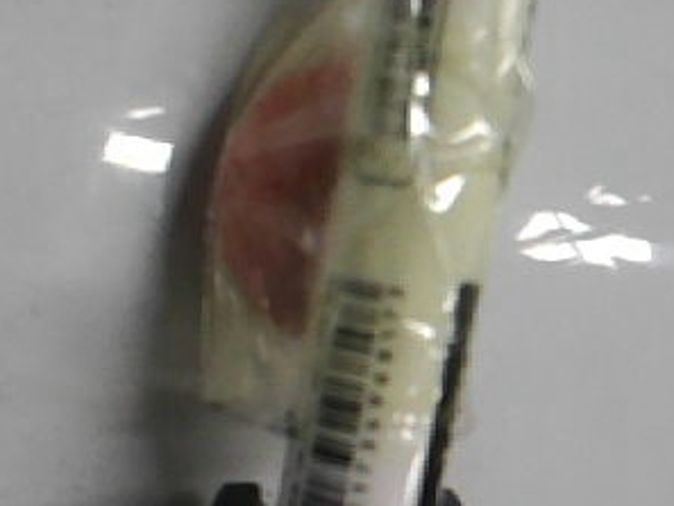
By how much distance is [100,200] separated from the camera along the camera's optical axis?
11.6 cm

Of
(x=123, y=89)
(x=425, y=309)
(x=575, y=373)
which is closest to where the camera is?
(x=425, y=309)

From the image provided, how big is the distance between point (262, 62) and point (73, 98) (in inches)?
0.77

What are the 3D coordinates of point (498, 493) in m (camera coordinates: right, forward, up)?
(0.021, 0.146, -0.031)

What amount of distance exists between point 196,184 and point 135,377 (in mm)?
22

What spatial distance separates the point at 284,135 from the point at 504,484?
0.208ft

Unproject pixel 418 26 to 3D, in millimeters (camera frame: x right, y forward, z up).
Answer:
(7, 96, 20)

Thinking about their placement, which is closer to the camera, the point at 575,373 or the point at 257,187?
the point at 257,187

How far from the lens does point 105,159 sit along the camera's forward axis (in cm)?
11.5

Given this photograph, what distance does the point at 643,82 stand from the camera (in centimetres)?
14.0

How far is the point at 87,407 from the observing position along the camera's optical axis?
0.121 meters

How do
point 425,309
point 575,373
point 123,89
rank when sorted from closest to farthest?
1. point 425,309
2. point 123,89
3. point 575,373

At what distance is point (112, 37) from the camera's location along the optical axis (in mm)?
113

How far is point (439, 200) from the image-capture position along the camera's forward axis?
9.5 centimetres

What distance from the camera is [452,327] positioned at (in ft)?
0.314

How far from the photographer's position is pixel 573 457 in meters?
0.149

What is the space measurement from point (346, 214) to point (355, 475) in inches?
0.87

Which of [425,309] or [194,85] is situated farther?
[194,85]

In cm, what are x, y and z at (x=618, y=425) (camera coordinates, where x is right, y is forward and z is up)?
(3.8, 15.1, -2.3)

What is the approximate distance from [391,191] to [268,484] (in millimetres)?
51

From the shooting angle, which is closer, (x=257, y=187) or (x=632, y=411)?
(x=257, y=187)

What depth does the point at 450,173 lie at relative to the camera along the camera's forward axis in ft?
0.311
